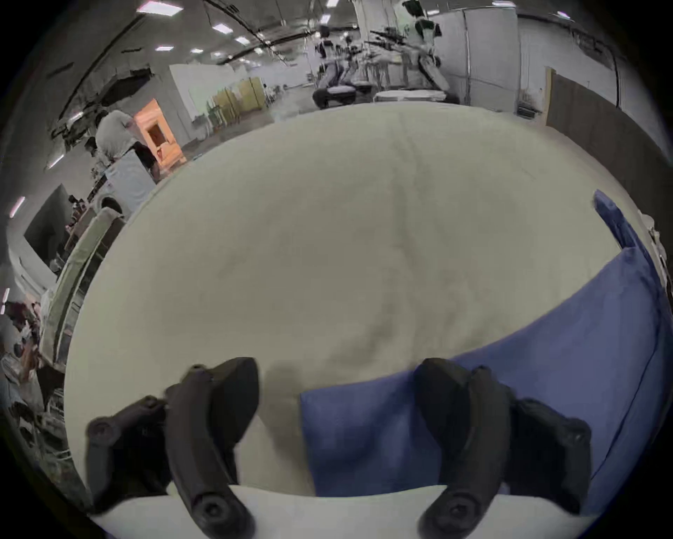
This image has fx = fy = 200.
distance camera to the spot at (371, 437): 7.3 cm
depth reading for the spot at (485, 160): 20.5 cm
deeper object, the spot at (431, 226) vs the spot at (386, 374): the spot at (431, 226)
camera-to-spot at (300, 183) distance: 22.3 cm
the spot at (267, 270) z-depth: 15.1 cm
